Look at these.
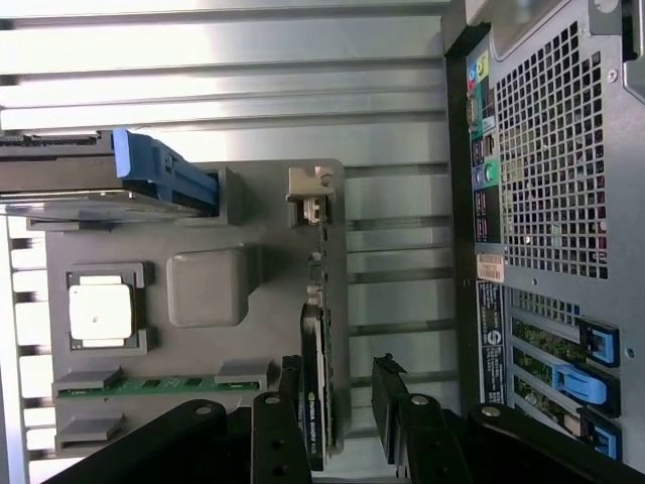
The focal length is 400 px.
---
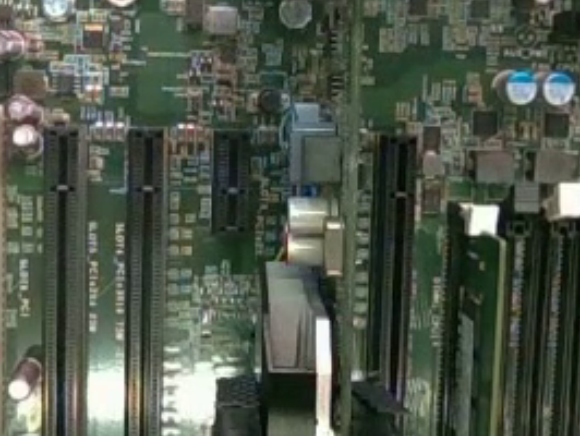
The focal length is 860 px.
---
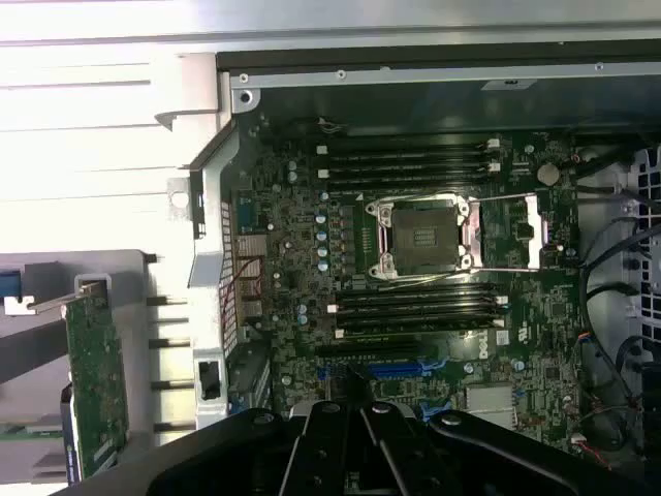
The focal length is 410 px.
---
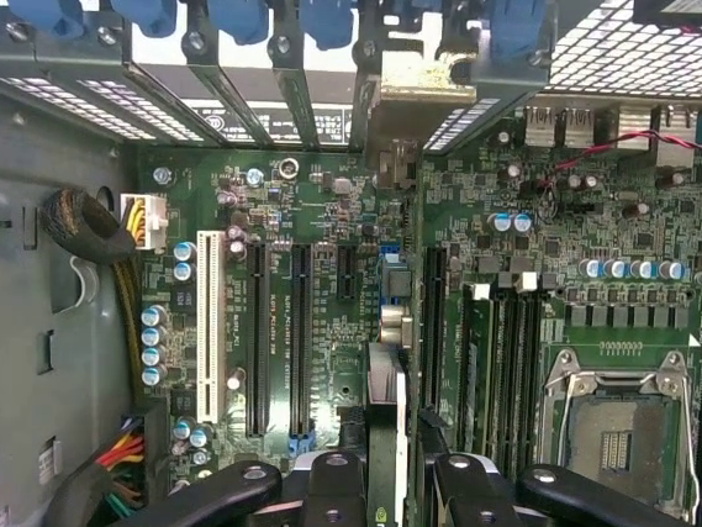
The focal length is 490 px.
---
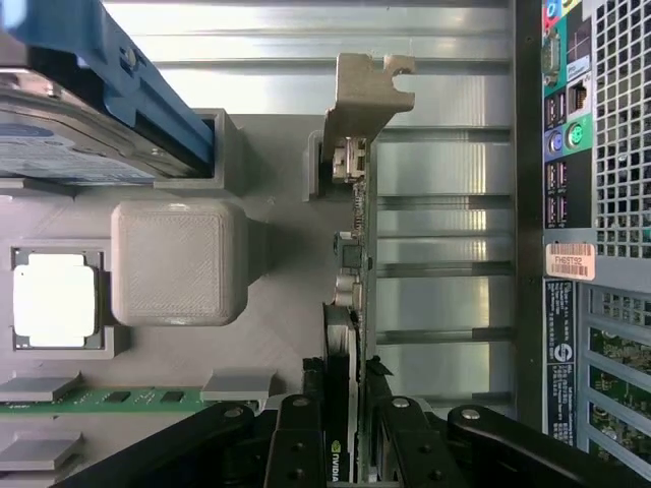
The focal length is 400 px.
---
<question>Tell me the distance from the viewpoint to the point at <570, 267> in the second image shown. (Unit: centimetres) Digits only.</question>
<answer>22.5</answer>
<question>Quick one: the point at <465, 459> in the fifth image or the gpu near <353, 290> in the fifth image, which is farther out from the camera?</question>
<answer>gpu near <353, 290> in the fifth image</answer>
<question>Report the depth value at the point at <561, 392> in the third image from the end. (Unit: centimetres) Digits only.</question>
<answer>37.0</answer>
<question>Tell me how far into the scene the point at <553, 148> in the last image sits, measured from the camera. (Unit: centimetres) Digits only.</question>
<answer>21.1</answer>
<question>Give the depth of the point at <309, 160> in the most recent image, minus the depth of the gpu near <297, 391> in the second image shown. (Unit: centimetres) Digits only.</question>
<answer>5.9</answer>
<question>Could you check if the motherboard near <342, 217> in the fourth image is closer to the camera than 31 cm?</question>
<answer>yes</answer>
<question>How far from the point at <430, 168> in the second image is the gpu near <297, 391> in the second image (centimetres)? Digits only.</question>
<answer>10.2</answer>
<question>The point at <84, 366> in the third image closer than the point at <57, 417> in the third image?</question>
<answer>yes</answer>
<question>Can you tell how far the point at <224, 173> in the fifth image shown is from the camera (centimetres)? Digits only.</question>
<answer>18.9</answer>
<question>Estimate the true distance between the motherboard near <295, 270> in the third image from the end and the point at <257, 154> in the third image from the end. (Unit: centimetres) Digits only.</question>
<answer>10.8</answer>
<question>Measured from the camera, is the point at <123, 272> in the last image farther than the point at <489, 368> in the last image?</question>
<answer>no</answer>
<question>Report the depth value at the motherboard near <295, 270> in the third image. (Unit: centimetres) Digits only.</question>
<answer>35.9</answer>
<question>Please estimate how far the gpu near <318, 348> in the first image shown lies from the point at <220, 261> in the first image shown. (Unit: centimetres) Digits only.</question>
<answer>9.1</answer>
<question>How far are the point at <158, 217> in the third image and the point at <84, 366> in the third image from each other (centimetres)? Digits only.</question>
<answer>14.1</answer>
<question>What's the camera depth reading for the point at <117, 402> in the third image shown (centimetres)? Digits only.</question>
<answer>34.3</answer>
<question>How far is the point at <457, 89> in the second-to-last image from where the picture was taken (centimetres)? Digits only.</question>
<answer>12.0</answer>
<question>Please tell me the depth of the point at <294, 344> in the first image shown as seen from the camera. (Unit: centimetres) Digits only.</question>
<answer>29.6</answer>
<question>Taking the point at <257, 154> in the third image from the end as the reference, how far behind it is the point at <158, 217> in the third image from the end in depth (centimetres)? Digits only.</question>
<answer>7.4</answer>
